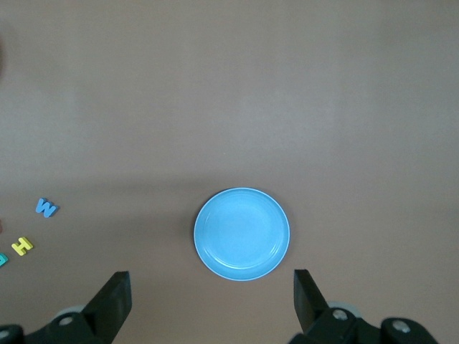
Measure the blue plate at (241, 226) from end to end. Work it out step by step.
True span ≈ 19.4 cm
Edges: (194, 234), (289, 234)
Span in pixels = 289 - 194 = 95 px
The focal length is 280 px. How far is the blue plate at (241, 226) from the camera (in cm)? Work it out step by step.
Distance = focal length * true span / span in pixels = 280 * 19.4 / 95 = 57.2 cm
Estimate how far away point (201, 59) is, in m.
0.560
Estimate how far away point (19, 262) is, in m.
0.596
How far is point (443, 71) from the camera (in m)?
0.560
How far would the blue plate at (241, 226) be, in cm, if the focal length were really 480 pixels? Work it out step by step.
Distance = focal length * true span / span in pixels = 480 * 19.4 / 95 = 98.0 cm
